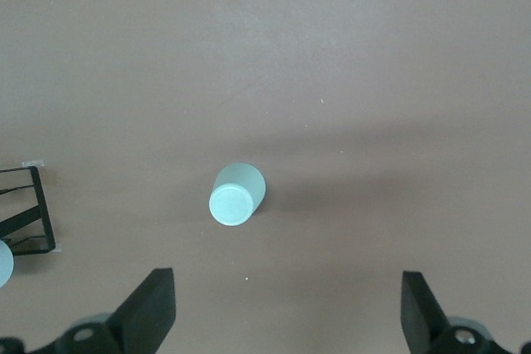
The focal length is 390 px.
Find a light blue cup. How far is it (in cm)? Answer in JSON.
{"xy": [239, 192], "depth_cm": 48.5}
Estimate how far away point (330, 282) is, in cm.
60.1
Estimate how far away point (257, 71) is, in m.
0.544
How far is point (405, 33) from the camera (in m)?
0.539
